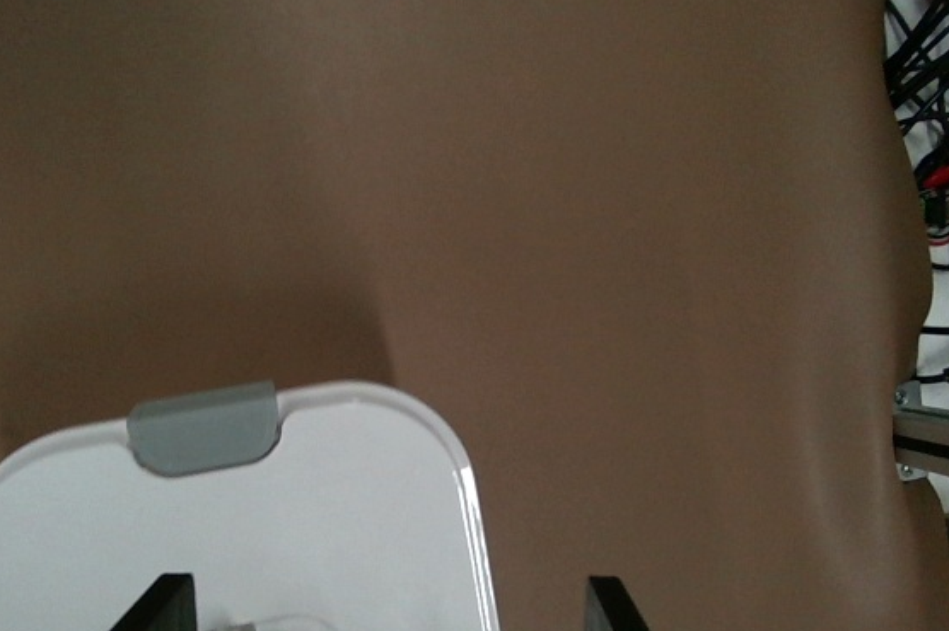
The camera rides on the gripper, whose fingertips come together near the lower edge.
(1) Where does the lid located at (333, 551) sit, left or right, with respect to the gripper?
Solution: Left
(2) Would the gripper still be short of the lid located at (333, 551) after advancing 20cm in the direction it points? Reply YES or NO.
Solution: NO
